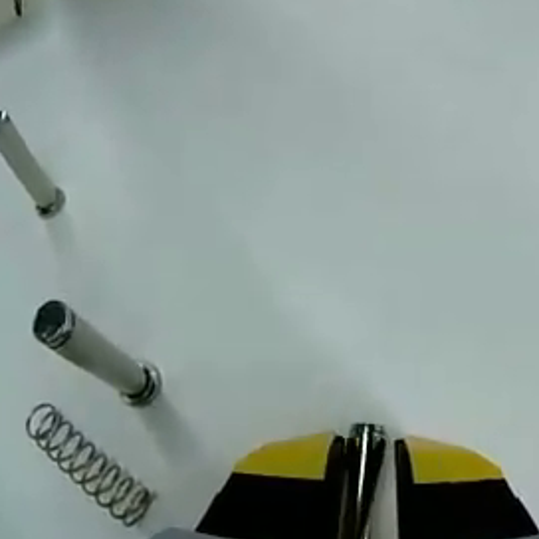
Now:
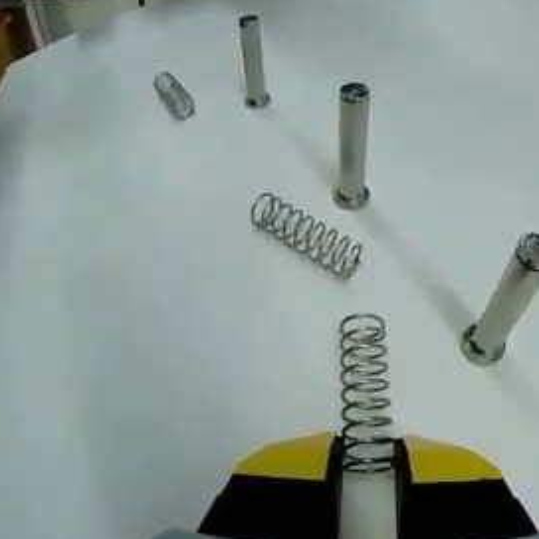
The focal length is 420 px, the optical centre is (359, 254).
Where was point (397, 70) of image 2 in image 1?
[233, 110]
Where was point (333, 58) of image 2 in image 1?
[156, 101]
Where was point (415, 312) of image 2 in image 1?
out of view
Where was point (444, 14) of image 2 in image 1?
out of view
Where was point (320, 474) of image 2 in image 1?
on the gripper
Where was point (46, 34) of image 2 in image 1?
out of view
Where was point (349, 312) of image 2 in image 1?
out of view
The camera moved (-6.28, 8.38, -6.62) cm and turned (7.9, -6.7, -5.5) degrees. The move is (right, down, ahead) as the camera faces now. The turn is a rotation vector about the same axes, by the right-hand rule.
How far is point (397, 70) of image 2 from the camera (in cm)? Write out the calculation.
Match in image 1: (233, 110)
Lens distortion: too large to triangulate
Estimated depth ≈ 28.6 cm
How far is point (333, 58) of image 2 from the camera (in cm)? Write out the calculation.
Match in image 1: (156, 101)
Lens distortion: too large to triangulate
Estimated depth ≈ 29.6 cm
